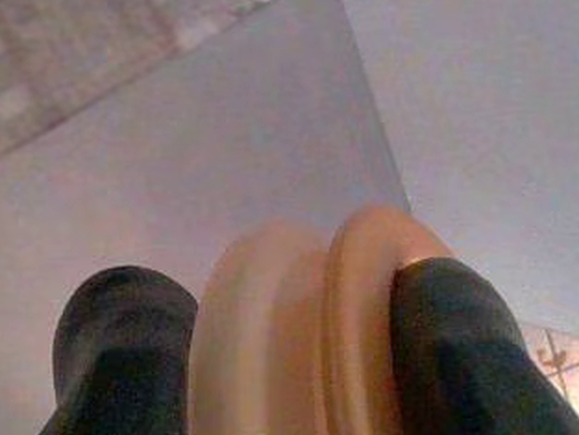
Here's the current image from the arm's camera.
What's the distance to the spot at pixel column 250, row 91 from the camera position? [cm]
64.0 centimetres
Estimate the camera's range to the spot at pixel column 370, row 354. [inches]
3.0 inches
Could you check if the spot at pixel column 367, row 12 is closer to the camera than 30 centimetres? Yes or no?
no
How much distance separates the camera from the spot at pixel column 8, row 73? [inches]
24.3 inches
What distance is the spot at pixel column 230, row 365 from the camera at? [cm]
7.3 centimetres
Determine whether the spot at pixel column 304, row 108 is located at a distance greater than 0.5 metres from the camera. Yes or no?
yes
